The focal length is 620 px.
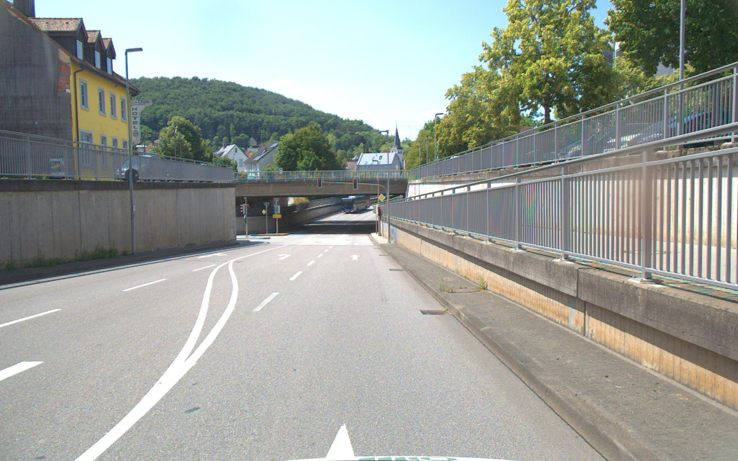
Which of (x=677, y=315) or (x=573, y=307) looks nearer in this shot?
(x=677, y=315)

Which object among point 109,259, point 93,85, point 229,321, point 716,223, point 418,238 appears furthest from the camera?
point 93,85

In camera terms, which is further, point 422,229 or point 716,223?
point 422,229

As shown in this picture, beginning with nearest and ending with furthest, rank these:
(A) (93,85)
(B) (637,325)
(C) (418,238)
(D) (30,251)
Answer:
(B) (637,325) → (D) (30,251) → (C) (418,238) → (A) (93,85)

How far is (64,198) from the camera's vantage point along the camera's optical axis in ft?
68.6

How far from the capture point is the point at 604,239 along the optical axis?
7.30m

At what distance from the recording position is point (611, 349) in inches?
265

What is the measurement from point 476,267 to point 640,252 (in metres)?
8.29

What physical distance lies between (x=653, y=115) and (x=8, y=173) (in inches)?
671

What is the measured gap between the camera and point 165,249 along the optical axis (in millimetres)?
31729

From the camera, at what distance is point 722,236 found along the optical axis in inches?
195

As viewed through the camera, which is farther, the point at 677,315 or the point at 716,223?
the point at 677,315

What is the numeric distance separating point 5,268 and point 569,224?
15.7m

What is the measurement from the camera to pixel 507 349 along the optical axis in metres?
7.18

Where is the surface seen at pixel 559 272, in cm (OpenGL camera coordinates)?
(250, -60, -842)

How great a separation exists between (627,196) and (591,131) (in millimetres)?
11219

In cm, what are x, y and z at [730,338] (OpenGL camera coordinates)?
(259, -78, -453)

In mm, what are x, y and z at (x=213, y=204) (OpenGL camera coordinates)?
(-11095, 1467, -42647)

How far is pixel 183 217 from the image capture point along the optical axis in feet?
115

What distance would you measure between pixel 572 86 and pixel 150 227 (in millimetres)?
20570

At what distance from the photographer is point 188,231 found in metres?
36.1

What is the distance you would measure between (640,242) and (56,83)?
40.6 meters

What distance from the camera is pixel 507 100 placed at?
30619 millimetres
